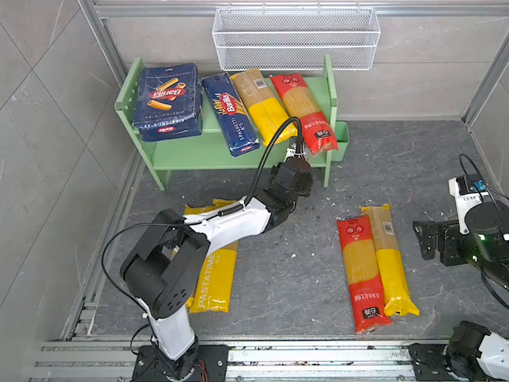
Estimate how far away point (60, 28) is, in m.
0.827
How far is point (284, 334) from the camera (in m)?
0.796
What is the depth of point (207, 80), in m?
0.894
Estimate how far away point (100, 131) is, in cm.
99.5
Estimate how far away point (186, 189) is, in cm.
105.4
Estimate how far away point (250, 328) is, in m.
0.799
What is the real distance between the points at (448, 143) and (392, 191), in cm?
29.7
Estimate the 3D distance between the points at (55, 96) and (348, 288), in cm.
84.9
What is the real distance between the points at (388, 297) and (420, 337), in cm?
11.4
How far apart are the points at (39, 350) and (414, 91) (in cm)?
126.0
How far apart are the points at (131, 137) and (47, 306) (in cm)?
43.1
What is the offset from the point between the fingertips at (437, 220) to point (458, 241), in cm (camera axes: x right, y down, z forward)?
-1.0, 1.1, -10.3
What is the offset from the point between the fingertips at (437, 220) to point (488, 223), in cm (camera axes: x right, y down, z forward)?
-2.6, -4.1, -21.4
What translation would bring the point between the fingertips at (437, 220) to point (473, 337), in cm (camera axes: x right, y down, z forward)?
7.4, 22.7, 1.0
